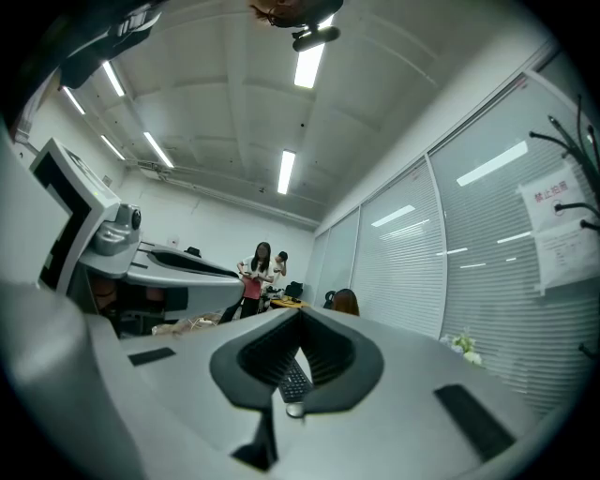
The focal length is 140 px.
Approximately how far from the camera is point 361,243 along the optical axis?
5.198 feet

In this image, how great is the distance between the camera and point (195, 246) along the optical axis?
3.221m

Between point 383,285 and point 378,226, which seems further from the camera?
point 378,226

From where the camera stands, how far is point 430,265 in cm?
69.4

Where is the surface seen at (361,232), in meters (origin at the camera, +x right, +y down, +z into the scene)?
(0.749, -0.043, 1.660)

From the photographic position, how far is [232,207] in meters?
3.590

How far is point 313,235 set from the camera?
386.7cm

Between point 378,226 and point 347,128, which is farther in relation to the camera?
point 347,128

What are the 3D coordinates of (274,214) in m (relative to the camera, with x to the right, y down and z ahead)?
(-0.681, -0.569, 3.542)

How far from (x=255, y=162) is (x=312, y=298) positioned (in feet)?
11.024

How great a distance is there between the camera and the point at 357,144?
2.084 metres

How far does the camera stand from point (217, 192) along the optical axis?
3159 mm

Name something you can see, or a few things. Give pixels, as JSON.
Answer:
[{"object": "keyboard", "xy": [294, 382]}]

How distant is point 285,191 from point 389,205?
2005 millimetres

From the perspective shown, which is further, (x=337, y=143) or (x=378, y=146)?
(x=337, y=143)

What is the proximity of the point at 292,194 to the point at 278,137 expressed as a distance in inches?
50.15

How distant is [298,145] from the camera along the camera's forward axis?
8.110ft

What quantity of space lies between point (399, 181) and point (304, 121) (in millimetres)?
1837
